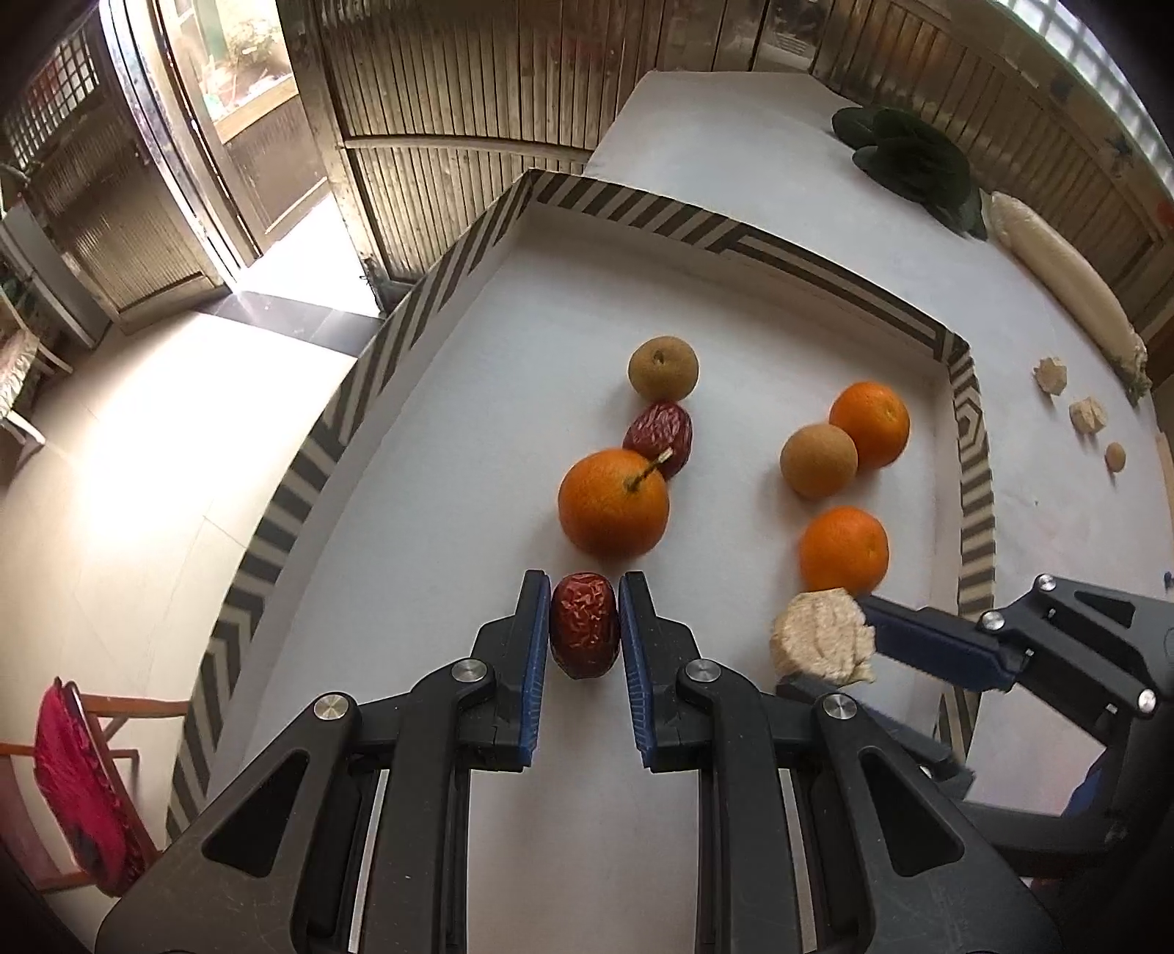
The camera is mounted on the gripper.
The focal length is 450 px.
If you scatter-plot the objects' pixel coordinates on matplotlib's default y-up axes without inverting them, which of the wrinkled red date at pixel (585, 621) or the small round brown fruit at pixel (662, 369) is plotted lower?
Answer:
the small round brown fruit
If a horizontal line swept up the image from its bottom edge, which would it touch first, the wrinkled red date or the small round brown fruit at pixel (662, 369)?
Answer:
the wrinkled red date
